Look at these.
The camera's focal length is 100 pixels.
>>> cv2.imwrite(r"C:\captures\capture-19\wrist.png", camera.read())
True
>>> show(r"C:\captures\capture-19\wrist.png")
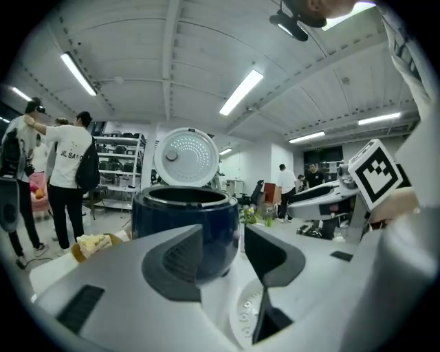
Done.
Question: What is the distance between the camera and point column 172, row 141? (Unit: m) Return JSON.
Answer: {"value_m": 0.40}

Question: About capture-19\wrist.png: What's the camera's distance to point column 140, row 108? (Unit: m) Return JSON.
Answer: {"value_m": 2.21}

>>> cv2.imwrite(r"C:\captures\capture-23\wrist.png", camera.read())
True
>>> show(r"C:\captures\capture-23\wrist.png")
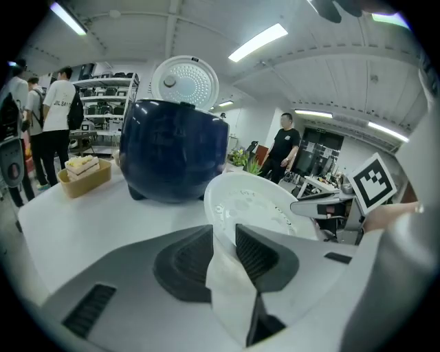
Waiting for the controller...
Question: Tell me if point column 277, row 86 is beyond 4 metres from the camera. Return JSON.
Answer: {"value": false}

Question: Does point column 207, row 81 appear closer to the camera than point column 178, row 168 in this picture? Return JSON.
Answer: {"value": false}

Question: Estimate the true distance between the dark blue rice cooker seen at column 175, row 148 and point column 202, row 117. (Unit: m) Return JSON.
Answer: {"value_m": 0.07}

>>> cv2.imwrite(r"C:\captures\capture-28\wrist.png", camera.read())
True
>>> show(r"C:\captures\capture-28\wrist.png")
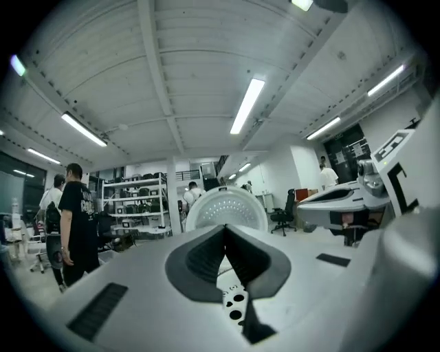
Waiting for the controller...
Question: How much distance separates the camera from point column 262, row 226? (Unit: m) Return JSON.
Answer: {"value_m": 0.32}

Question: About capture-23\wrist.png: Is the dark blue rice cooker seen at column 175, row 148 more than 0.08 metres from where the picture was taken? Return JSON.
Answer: {"value": true}

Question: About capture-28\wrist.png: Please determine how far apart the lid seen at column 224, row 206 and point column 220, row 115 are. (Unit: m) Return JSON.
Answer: {"value_m": 2.21}

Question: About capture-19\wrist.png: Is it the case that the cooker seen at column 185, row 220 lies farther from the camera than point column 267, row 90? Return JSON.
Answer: {"value": false}

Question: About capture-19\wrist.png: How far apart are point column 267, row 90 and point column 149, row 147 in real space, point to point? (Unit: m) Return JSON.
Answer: {"value_m": 3.25}

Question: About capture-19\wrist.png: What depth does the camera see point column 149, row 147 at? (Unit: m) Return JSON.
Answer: {"value_m": 2.53}

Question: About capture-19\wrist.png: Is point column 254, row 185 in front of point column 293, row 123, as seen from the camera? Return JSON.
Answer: {"value": false}

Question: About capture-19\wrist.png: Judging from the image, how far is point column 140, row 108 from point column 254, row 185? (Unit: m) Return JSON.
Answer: {"value_m": 4.54}

